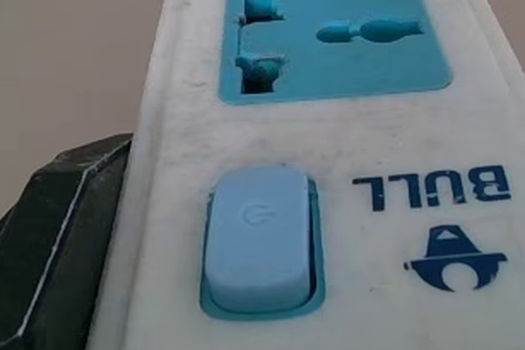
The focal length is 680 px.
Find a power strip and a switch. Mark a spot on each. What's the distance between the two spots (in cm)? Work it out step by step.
Power strip: pixel (363, 256), depth: about 7.2 cm
Switch: pixel (260, 214), depth: about 7.3 cm
Difference across the image: about 1.2 cm
Depth difference = 7.3 - 7.2 = 0.1 cm
Distance = sqrt(difference across the image^2 + depth difference^2) = sqrt(1.2^2 + 0.1^2) = 1.2 cm
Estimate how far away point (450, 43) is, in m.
0.101
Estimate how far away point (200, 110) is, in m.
0.092
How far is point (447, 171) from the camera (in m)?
0.079
